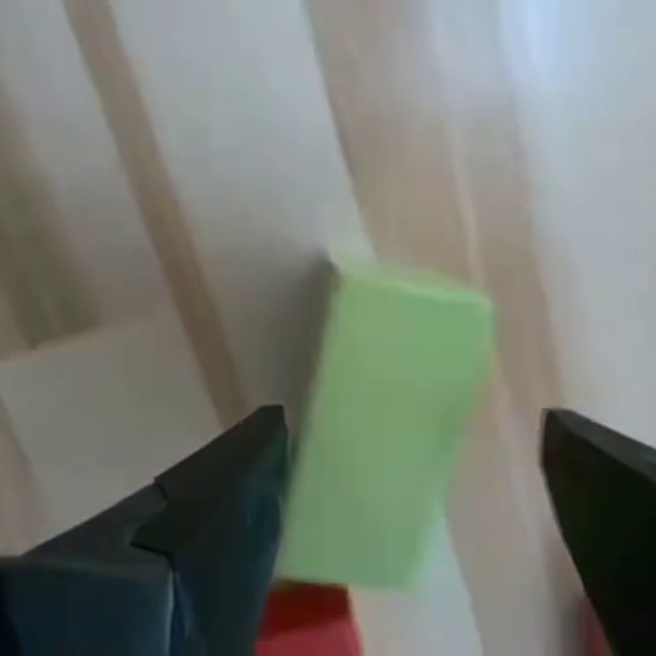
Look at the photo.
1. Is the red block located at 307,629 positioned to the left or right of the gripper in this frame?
left
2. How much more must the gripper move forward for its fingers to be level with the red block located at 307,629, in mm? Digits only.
6
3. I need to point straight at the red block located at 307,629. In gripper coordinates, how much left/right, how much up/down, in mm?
left 24; down 56
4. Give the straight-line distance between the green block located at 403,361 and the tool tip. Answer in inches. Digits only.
0.5
